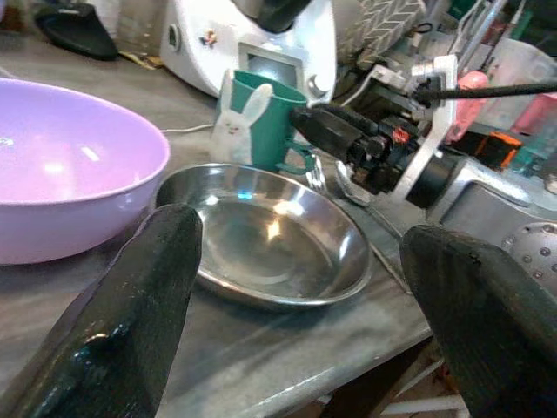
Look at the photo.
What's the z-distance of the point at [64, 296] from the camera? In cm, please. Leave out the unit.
17.7
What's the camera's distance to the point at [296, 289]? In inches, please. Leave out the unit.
9.4
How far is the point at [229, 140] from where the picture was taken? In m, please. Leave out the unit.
0.314
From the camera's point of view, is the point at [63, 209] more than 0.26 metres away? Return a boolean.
false
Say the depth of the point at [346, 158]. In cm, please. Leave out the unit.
27.9
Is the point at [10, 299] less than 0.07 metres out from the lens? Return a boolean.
false
